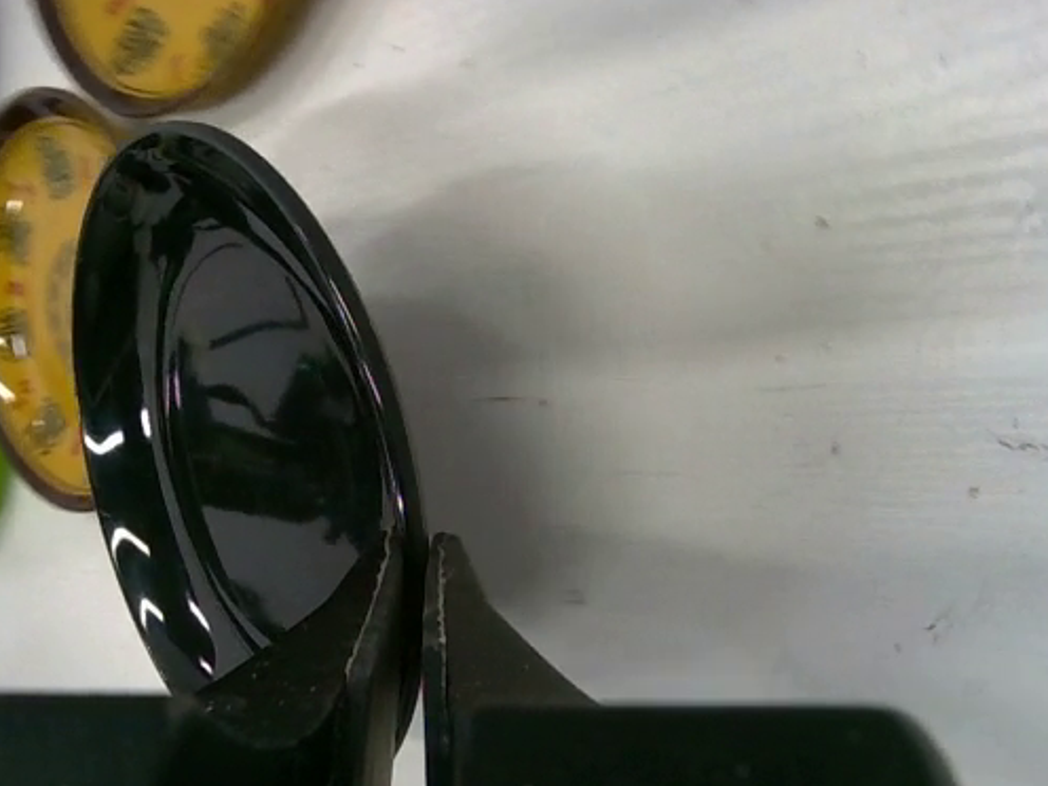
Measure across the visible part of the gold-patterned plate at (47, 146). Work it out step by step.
True span: about 14.7 cm
Opposite edges: (18, 471), (44, 89)
Span in the image = sqrt((44 - 18)^2 + (471 - 89)^2) = 383 px
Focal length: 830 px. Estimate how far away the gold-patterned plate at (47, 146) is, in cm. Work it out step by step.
Distance from the camera = focal length * true span / span in the image = 830 * 14.7 / 383 = 31.9 cm
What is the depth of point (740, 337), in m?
0.166
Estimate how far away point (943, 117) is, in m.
0.139
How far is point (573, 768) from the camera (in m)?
0.032
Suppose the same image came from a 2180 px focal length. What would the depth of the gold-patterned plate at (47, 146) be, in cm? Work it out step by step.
Distance from the camera = focal length * true span / span in the image = 2180 * 14.7 / 383 = 83.7 cm
